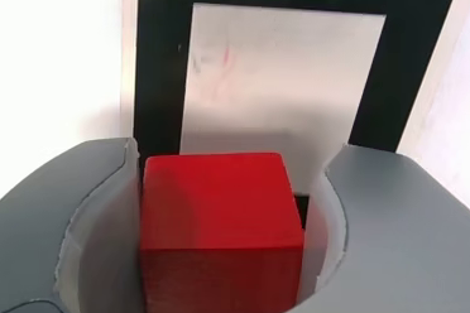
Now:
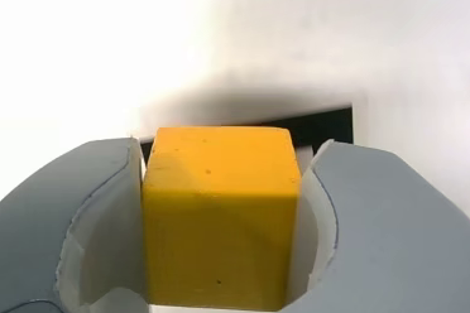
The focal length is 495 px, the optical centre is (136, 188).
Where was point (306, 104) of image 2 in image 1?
out of view
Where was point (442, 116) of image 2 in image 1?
out of view
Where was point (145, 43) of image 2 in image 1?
out of view
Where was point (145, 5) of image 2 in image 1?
out of view
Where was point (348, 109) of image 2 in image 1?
out of view
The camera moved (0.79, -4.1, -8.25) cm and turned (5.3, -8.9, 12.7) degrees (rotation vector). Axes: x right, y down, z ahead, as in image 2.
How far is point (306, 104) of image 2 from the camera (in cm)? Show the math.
Same point in image 1: out of view, so can't triangulate
Depth ≈ 22.1 cm
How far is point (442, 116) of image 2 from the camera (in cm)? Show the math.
Same point in image 1: out of view, so can't triangulate
Depth ≈ 21.6 cm
